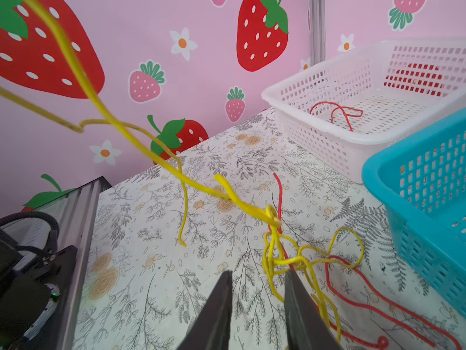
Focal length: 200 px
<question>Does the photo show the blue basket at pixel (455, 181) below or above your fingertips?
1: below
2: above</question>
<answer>2</answer>
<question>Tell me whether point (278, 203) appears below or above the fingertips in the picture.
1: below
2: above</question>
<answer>2</answer>
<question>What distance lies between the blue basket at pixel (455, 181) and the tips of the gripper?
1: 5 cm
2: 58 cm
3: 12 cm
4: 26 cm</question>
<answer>4</answer>
